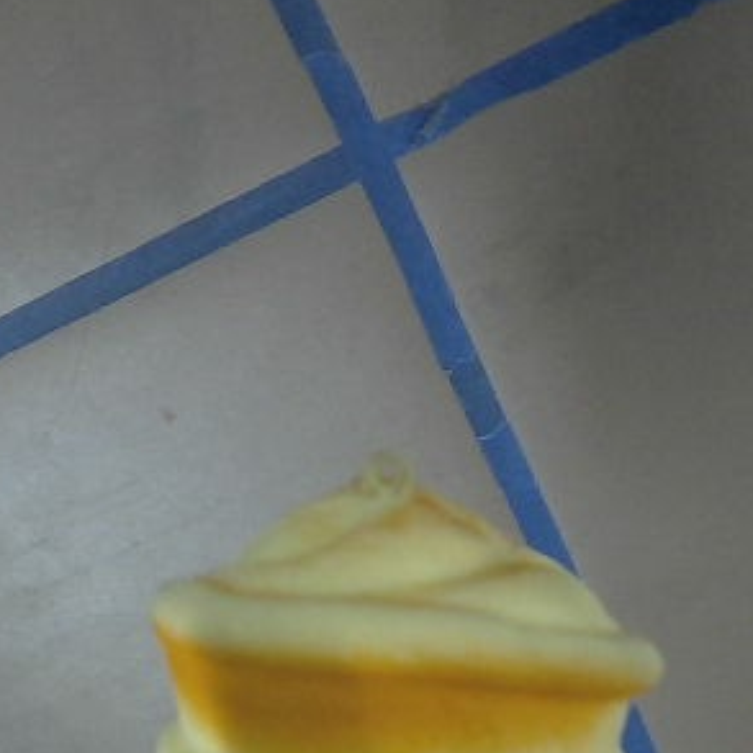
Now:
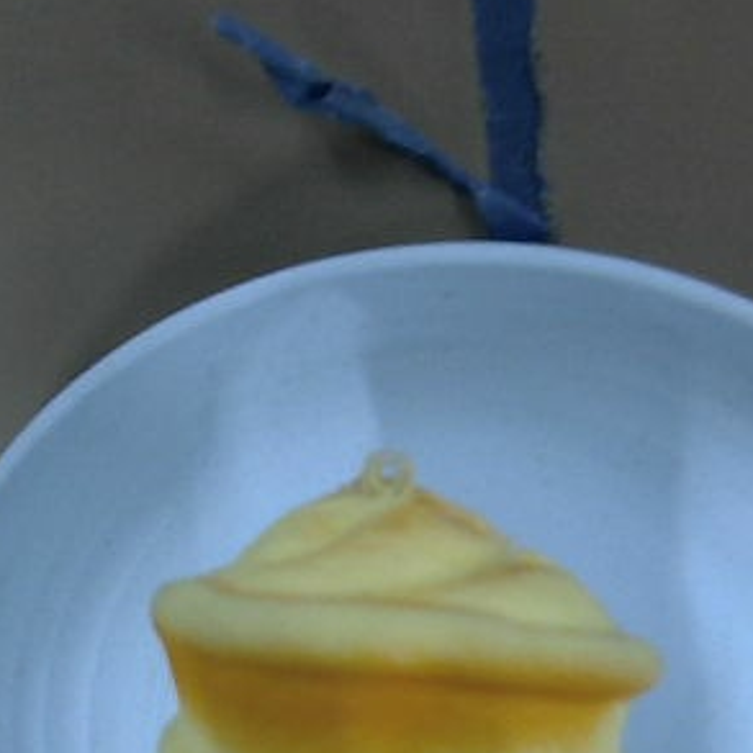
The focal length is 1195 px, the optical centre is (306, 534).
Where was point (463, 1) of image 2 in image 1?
out of view
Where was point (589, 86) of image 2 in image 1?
out of view
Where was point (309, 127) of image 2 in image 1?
out of view
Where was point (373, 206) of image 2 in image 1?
out of view
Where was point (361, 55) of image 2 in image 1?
out of view
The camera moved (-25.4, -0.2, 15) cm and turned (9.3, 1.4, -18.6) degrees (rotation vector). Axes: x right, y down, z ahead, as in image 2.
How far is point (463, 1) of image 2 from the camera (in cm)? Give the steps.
In image 1: out of view, so can't triangulate
Depth ≈ 19.2 cm
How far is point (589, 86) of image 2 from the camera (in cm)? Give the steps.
In image 1: out of view, so can't triangulate
Depth ≈ 19.3 cm
